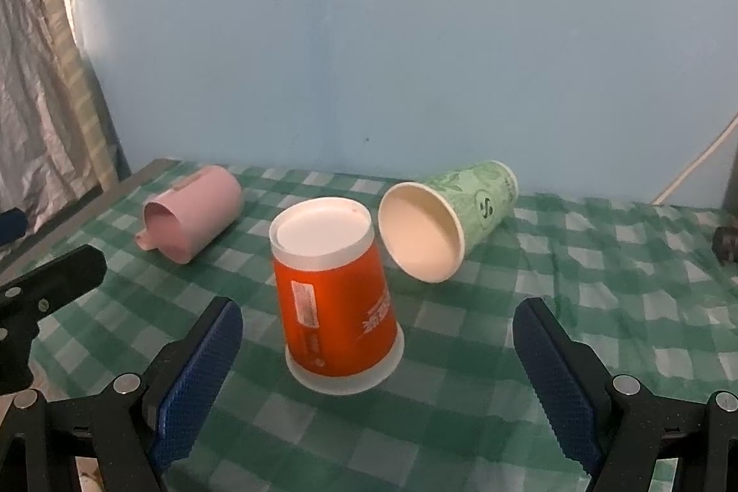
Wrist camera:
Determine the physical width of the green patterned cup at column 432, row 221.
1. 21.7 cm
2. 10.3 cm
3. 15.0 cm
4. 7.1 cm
4
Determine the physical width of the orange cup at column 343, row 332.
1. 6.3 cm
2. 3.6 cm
1
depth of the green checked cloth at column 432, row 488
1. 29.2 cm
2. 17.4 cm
2
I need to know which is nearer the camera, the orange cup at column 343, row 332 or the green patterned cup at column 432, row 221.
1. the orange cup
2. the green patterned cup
1
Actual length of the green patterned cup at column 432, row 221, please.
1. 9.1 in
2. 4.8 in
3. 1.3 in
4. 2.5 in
2
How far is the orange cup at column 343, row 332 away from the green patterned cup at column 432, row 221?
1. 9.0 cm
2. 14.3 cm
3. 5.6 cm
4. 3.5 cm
2
